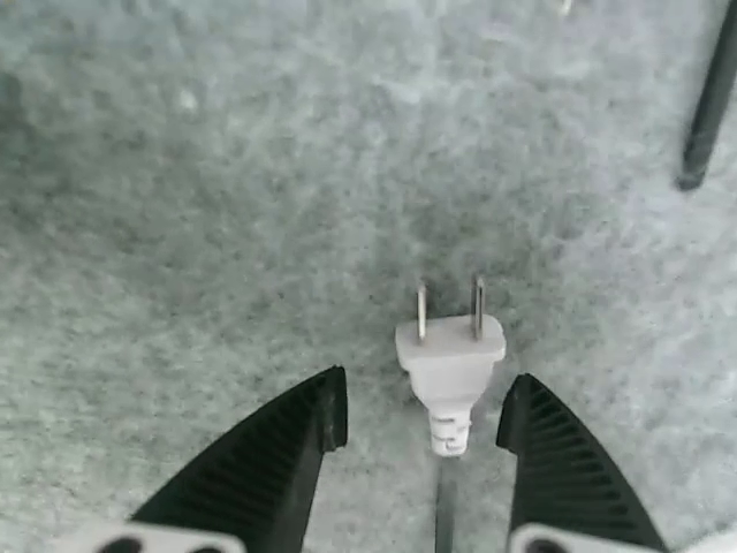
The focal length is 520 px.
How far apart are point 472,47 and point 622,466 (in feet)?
0.462

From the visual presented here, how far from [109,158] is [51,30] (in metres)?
0.023

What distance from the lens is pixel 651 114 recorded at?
0.356 ft

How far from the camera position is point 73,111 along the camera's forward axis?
0.096 metres

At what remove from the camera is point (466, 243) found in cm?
12.0

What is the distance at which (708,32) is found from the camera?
10.0 centimetres

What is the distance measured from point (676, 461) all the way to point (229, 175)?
16.5 cm

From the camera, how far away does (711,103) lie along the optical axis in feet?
0.353

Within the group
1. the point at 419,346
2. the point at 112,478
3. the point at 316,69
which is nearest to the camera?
the point at 316,69

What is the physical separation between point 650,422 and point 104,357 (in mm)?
155

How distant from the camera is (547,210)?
0.387ft

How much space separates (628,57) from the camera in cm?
10.2

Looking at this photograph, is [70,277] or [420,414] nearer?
[70,277]

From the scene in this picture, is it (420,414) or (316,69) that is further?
(420,414)

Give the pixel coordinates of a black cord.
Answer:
(705,103)

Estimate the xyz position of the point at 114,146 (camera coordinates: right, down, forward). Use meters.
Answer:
(-0.051, -0.025, 0.100)

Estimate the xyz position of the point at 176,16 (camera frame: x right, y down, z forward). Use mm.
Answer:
(-35, -45, 90)

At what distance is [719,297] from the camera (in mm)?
137
